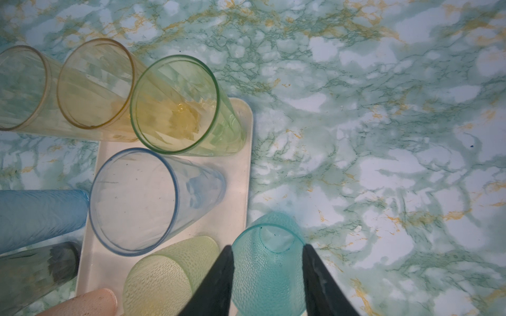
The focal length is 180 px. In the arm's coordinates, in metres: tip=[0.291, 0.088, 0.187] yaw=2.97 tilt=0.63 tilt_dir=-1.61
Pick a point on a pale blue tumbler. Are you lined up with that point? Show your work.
Pale blue tumbler: pixel (55, 211)
Going straight down, the gripper lands at: (274, 209)
Error right in the picture ≈ -0.324 m
Error up in the picture ≈ -0.004 m
Picture right, in the arm's axes = (cos(yaw), sin(yaw)) = (cos(2.97), sin(2.97)) = (-0.985, 0.171)
Picture up, in the arm's axes = (-sin(yaw), cos(yaw)) = (-0.171, -0.985)
Move = error right × picture right + error up × picture up = -0.324 × (-0.985, 0.171) + (-0.004) × (-0.171, -0.985) = (0.320, -0.051) m
Target = tip + move = (0.291, 0.088) + (0.320, -0.051) = (0.611, 0.037) m
Distance to move = √(0.320² + (-0.051)²) = 0.324 m
Lined up (within 0.02 m)? 0.324 ≥ 0.02, so no
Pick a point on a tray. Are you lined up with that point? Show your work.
Tray: pixel (104, 268)
Going straight down, the gripper lands at: (274, 209)
Error right in the picture ≈ -0.282 m
Error up in the picture ≈ -0.095 m
Picture right, in the arm's axes = (cos(yaw), sin(yaw)) = (cos(2.97), sin(2.97)) = (-0.985, 0.171)
Picture up, in the arm's axes = (-sin(yaw), cos(yaw)) = (-0.171, -0.985)
Move = error right × picture right + error up × picture up = -0.282 × (-0.985, 0.171) + (-0.095) × (-0.171, -0.985) = (0.294, 0.045) m
Target = tip + move = (0.291, 0.088) + (0.294, 0.045) = (0.585, 0.133) m
Distance to move = √(0.294² + 0.045²) = 0.297 m
Lined up (within 0.02 m)? 0.297 ≥ 0.02, so no
